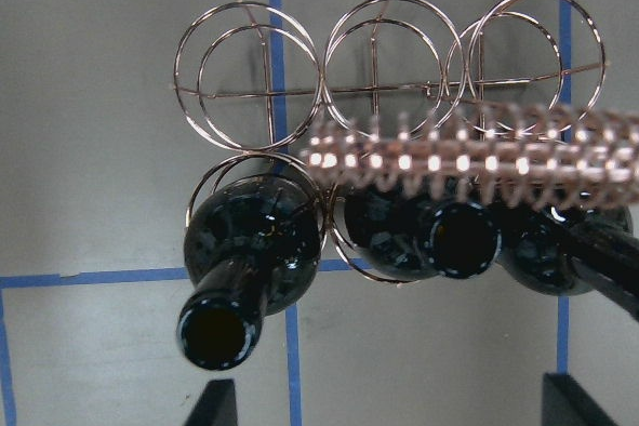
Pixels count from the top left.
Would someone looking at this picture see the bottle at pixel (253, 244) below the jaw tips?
No.
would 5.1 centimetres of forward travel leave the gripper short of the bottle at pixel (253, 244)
Yes
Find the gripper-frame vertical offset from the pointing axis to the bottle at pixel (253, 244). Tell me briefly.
Move 33 millimetres up.
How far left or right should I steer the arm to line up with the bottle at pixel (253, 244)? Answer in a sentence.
The left/right displacement of the bottle at pixel (253, 244) relative to the tool tip is 55 millimetres left.
